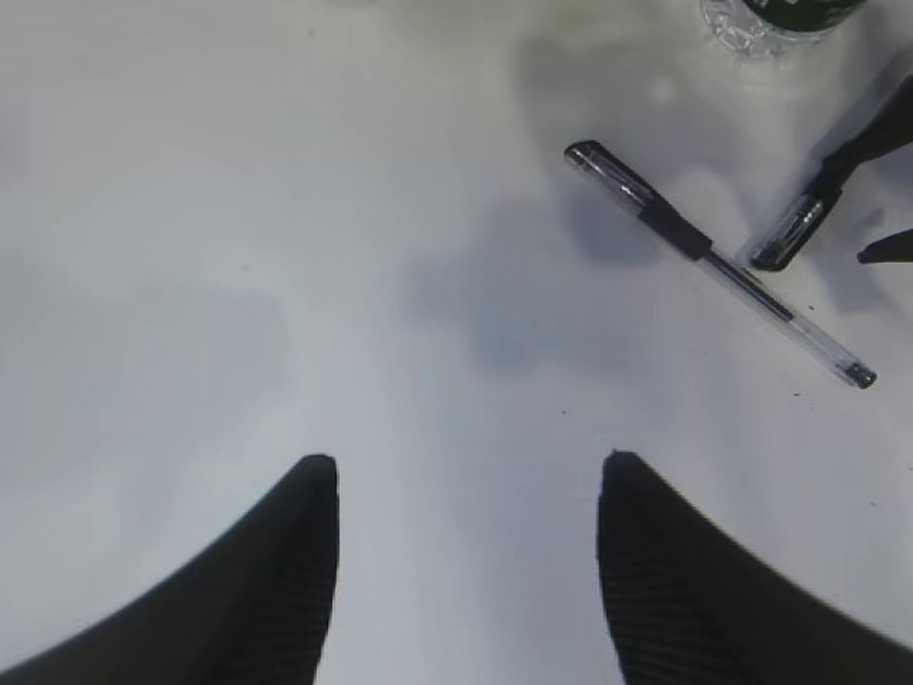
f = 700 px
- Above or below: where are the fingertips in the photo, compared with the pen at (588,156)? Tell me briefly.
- In the photo, the fingertips are below the pen at (588,156).
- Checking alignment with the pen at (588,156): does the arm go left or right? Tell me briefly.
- Right, as far as I can tell.
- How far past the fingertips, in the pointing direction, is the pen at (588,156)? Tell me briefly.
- 0.184 m more.
